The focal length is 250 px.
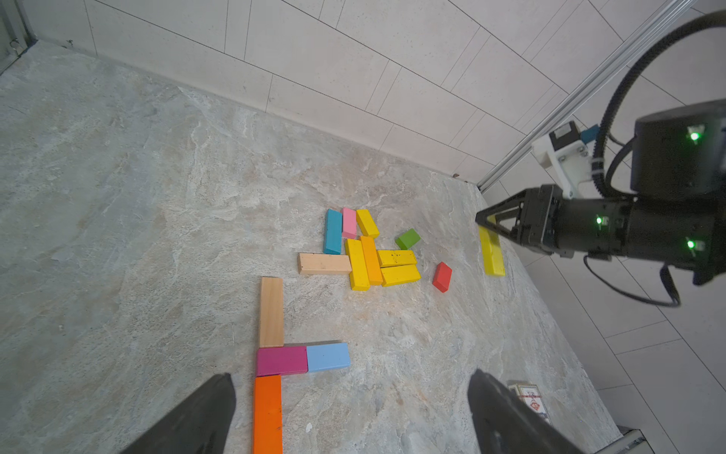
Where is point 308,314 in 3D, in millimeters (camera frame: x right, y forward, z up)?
(-62, 353, -100)

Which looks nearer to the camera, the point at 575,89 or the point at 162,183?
the point at 162,183

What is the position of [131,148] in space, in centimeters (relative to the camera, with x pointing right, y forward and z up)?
(-32.0, 36.8, 12.3)

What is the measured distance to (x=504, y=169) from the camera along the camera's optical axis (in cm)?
86.7

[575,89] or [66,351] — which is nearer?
[66,351]

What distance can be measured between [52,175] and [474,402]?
47.2cm

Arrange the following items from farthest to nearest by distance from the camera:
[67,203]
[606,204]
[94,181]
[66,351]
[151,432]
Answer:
[94,181] > [67,203] > [606,204] > [66,351] > [151,432]

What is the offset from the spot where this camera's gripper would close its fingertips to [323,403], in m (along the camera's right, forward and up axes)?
(-0.035, 0.206, -0.133)

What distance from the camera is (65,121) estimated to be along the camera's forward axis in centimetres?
34.6

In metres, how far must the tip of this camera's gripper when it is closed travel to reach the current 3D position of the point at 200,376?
0.246

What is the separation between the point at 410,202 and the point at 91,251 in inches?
22.02

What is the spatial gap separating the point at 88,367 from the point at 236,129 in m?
0.395

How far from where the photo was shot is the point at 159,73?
0.488 meters

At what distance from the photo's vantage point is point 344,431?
296mm

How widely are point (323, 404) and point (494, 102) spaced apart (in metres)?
0.777

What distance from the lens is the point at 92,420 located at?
0.215m

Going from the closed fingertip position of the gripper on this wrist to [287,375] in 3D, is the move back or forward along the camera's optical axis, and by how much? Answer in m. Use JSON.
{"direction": "forward", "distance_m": 0.206}

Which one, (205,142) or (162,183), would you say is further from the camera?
(205,142)

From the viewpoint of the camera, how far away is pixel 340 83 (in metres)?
0.569

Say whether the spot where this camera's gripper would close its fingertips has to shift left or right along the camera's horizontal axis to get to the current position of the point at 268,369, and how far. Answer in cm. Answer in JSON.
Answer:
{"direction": "left", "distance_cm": 9.5}

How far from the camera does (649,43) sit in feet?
1.988

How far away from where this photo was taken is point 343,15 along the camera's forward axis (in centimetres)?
47.5

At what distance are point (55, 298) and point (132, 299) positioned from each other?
59 mm

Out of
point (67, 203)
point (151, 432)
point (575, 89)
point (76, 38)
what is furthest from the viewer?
point (575, 89)

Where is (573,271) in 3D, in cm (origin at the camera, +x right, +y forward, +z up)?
(60.3, 69.0, -8.3)

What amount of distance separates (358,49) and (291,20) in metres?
0.137

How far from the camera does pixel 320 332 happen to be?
1.144 feet
